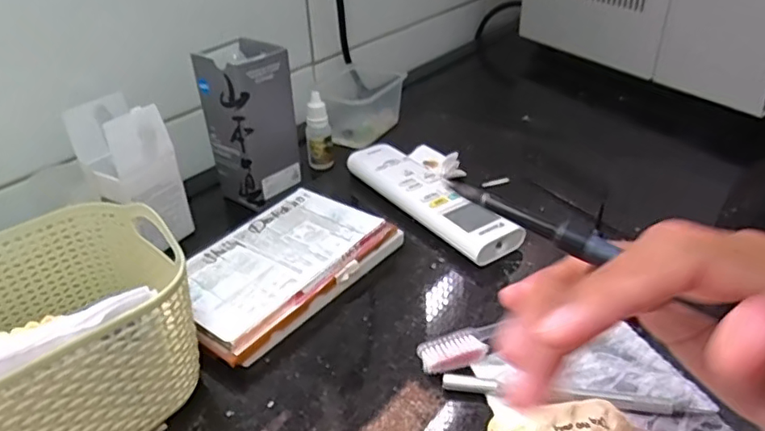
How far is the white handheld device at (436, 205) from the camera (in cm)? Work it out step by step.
Opposite edges: (352, 152), (510, 253)
Actual size ≈ 15.3 cm
Size in pixels = √((510 − 352)² + (253 − 152)²) = 188 px
Focal length ≈ 570 px
Distance = focal length × actual size ÷ size in pixels = 570 × 15.3 ÷ 188 = 46.4 cm
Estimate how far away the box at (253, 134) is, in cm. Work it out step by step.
Opposite edges: (228, 41), (265, 204)
Actual size ≈ 14.5 cm
Size in pixels = √((265 − 228)² + (204 − 41)²) = 167 px
Distance = focal length × actual size ÷ size in pixels = 570 × 14.5 ÷ 167 = 49.5 cm
